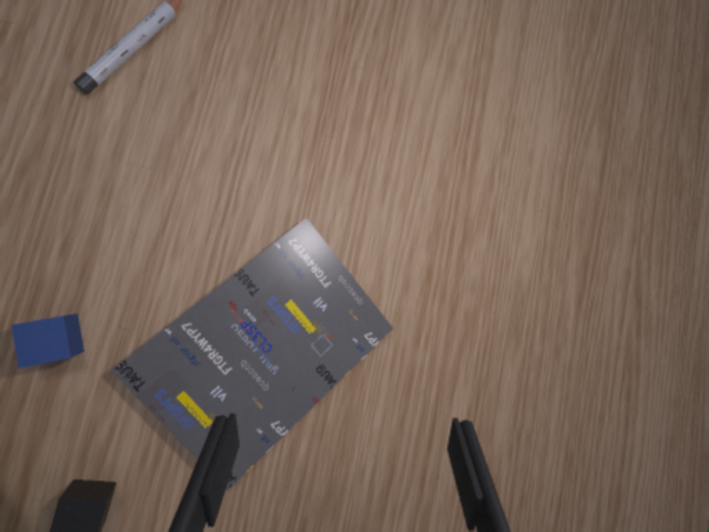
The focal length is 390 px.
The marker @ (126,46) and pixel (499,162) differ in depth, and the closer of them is the marker @ (126,46).
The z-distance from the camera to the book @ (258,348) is 38.7 cm.
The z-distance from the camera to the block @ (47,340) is 32.0 cm.
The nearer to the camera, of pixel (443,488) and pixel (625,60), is pixel (443,488).
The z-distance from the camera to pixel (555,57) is 57.4 cm.
